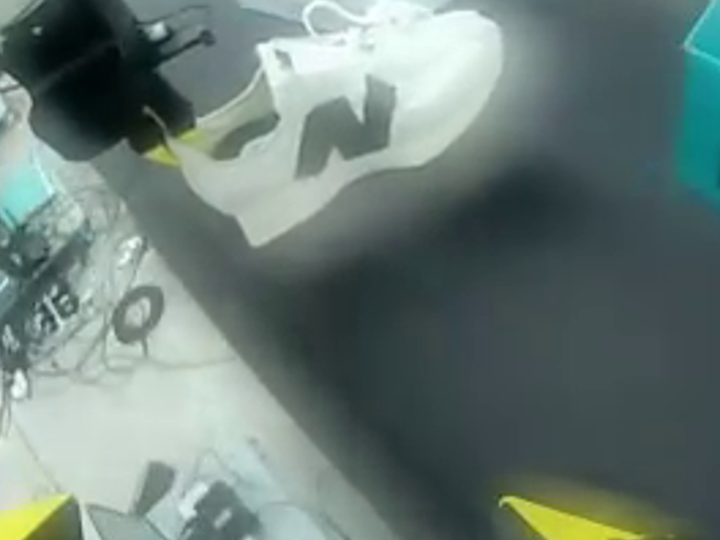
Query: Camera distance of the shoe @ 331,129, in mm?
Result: 421 millimeters
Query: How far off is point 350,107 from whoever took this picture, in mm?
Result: 415 millimeters
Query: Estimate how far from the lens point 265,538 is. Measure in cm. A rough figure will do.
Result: 109 centimeters
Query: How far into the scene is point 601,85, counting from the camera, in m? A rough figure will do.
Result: 0.58 meters
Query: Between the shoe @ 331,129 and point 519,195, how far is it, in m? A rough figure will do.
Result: 0.22 meters
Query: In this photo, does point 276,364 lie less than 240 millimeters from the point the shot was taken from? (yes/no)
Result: no
